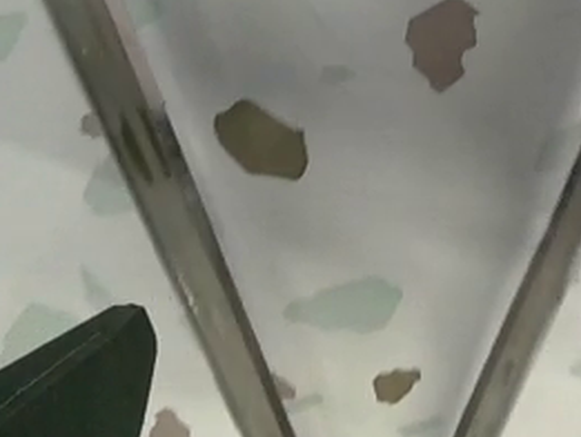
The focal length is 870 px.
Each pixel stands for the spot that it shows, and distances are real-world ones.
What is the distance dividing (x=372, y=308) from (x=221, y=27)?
0.066 m

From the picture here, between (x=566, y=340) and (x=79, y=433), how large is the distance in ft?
0.335

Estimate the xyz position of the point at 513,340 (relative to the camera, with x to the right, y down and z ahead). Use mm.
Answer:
(47, 26, 180)

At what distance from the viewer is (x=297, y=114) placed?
15.9 centimetres

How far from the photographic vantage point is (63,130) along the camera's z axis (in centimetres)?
17.0

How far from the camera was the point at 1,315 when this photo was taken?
20.0 cm

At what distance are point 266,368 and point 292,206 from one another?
44mm

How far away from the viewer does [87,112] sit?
167mm

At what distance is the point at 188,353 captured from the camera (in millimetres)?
197

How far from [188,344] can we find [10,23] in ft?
0.251

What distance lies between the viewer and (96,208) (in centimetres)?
17.9

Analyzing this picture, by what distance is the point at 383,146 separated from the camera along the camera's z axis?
0.159 metres

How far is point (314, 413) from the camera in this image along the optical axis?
0.660 feet

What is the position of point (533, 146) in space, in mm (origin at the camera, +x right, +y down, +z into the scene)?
(44, -13, 154)

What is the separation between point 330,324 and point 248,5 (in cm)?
7.1

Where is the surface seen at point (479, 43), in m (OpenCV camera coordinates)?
(0.032, -0.030, 0.145)

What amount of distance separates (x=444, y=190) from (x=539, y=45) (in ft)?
0.111

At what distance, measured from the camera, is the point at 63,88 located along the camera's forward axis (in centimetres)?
16.5
